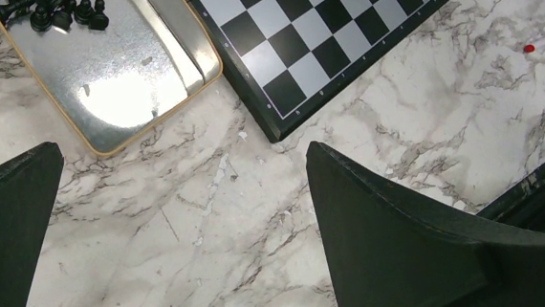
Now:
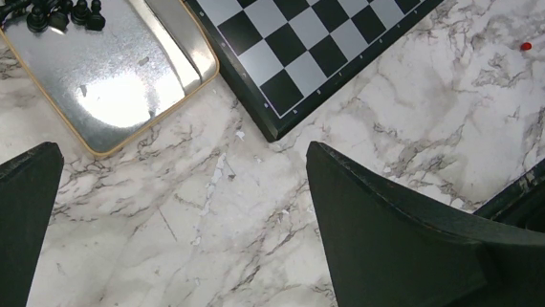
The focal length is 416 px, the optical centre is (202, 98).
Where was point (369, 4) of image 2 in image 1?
[372, 5]
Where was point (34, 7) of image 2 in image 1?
[38, 6]
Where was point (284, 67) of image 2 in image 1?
[287, 68]
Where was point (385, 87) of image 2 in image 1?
[388, 88]
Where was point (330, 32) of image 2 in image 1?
[333, 34]
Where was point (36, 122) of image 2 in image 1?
[39, 122]
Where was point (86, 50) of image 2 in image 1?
[89, 49]
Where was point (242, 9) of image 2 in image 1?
[245, 9]
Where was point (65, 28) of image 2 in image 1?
[68, 27]
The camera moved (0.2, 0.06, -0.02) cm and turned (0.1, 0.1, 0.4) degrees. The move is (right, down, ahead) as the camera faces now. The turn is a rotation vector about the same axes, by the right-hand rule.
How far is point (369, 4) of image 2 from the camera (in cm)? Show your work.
Same point in image 1: (372, 5)
Lens distortion: small
Without the rotation = (372, 5) rotated by (-0.1, -0.1, -0.4) degrees = (370, 5)
Shift in x = 370 − 369 = 1 px, too small to triangulate
Depth ≈ 41.6 cm
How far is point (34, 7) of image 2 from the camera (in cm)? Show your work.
Same point in image 1: (38, 6)
Lens distortion: small
Without the rotation = (38, 6) rotated by (-0.1, -0.1, -0.4) degrees = (37, 8)
Shift in x = 37 − 34 = 3 px, too small to triangulate
Depth ≈ 31.8 cm
